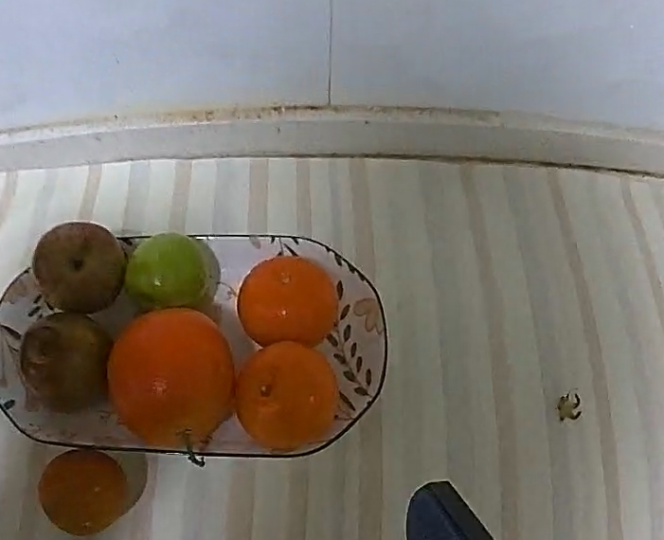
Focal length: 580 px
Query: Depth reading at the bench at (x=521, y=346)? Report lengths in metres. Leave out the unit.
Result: 0.420
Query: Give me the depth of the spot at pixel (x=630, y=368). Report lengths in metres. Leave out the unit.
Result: 0.417
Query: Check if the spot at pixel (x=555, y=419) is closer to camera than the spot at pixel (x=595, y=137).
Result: yep
